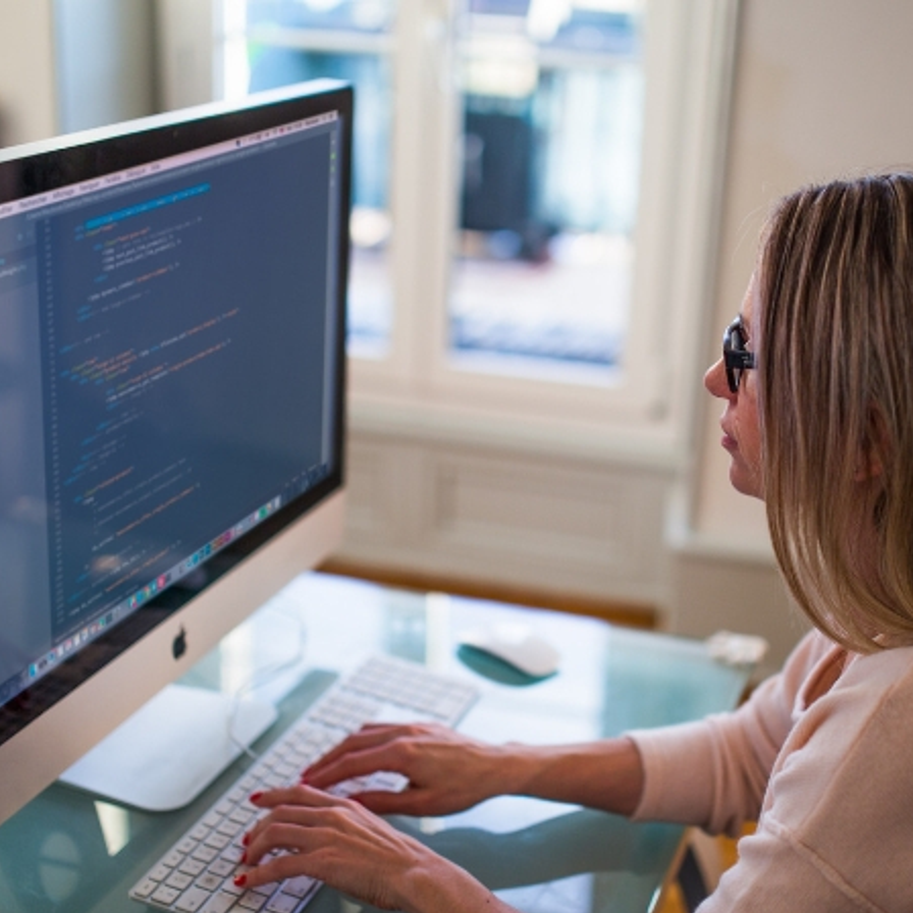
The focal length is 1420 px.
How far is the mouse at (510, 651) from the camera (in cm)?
145.0
